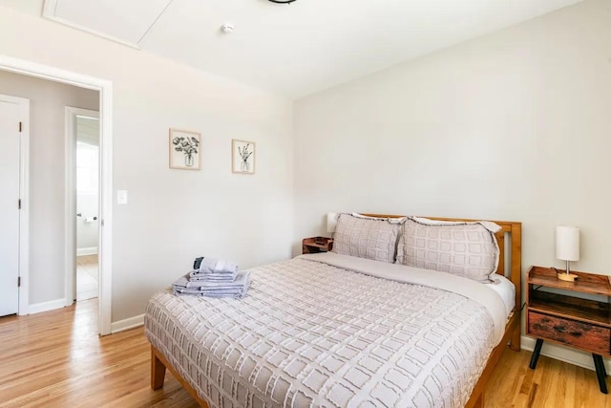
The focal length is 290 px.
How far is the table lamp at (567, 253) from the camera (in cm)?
189.5
